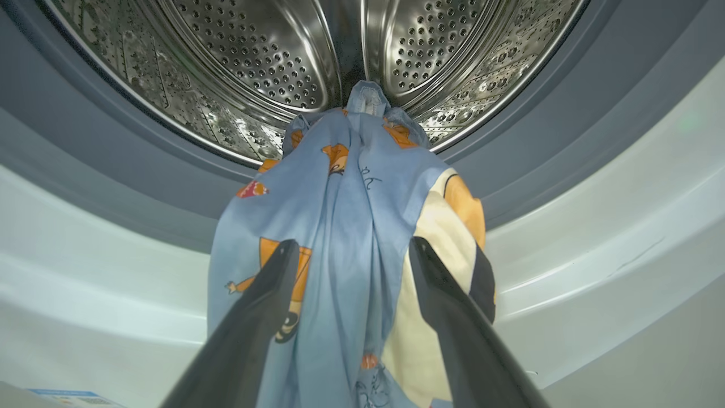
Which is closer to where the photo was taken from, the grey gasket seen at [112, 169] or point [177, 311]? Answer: the grey gasket seen at [112, 169]
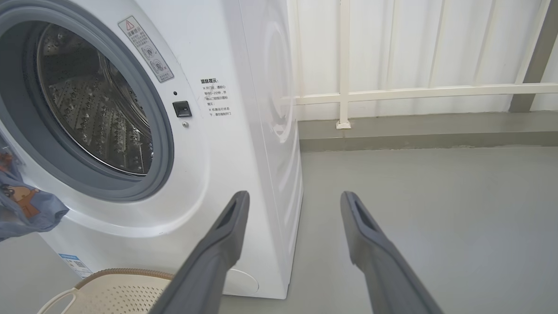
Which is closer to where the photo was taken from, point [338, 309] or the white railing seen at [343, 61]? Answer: point [338, 309]
